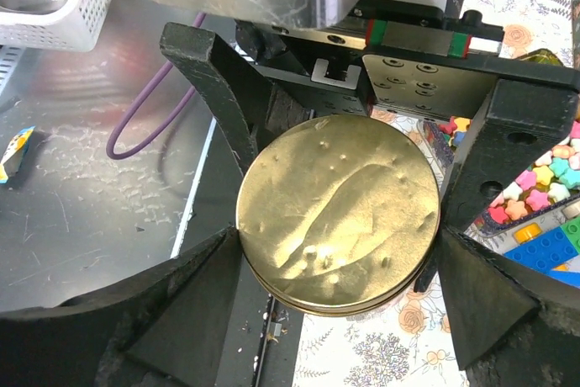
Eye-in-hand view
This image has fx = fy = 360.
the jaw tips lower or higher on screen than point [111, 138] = lower
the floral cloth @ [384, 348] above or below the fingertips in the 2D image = below
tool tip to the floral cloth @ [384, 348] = 11.0 inches
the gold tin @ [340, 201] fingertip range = 0.6 inches
